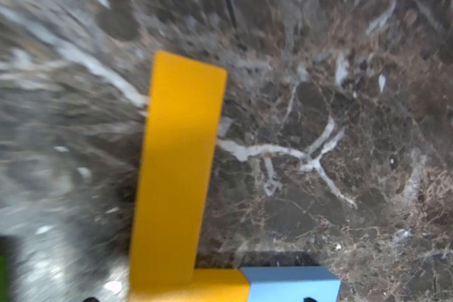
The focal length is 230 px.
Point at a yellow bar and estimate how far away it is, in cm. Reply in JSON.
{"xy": [188, 83], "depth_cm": 8.8}
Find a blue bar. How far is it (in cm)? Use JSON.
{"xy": [279, 286], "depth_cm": 12.0}
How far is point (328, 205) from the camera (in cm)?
13.8
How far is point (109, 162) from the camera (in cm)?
10.0
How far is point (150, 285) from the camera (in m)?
0.10
